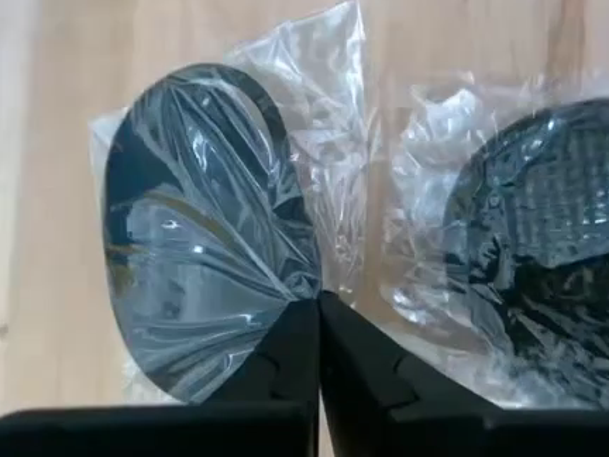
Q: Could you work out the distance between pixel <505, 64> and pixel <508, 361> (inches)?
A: 3.4 in
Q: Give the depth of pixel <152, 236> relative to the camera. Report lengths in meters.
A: 0.137 m
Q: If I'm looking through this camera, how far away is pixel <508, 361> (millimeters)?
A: 130 mm
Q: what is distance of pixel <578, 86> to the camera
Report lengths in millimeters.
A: 134 mm
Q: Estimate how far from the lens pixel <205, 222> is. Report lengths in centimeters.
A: 13.3 cm
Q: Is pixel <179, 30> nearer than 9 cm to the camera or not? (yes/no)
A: no
